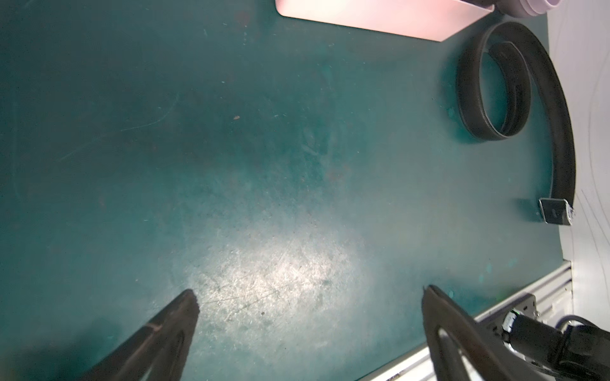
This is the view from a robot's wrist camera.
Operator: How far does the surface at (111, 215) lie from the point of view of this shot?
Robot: 17.7 centimetres
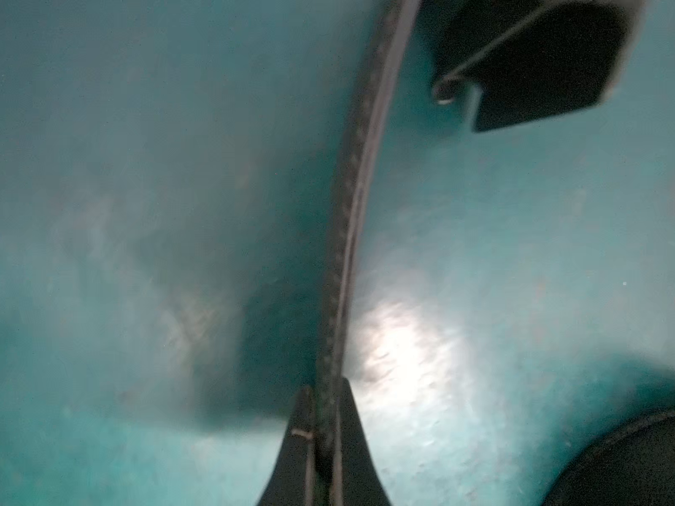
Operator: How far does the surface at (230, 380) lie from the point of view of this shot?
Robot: 9.4 centimetres
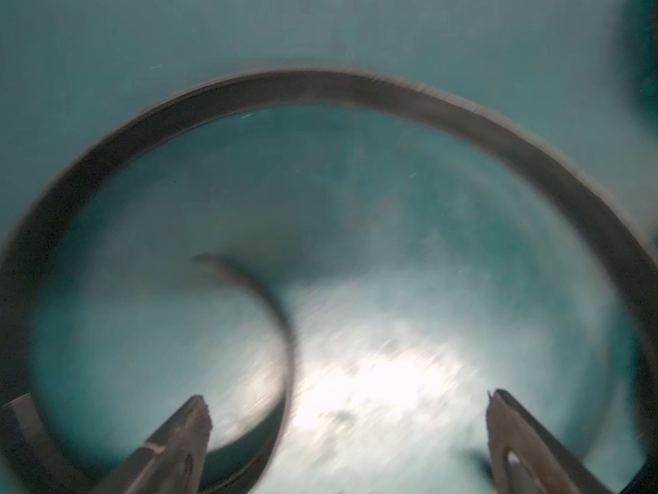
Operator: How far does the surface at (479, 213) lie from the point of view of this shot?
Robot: 21.0 centimetres
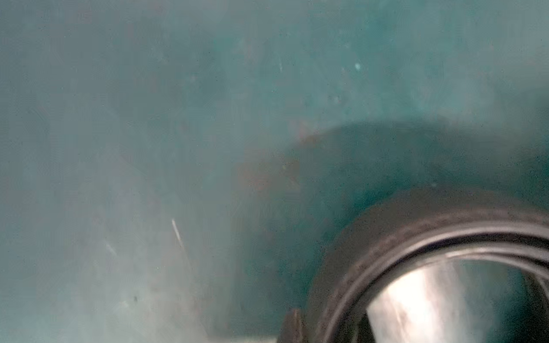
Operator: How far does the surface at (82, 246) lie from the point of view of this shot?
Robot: 11.8 centimetres
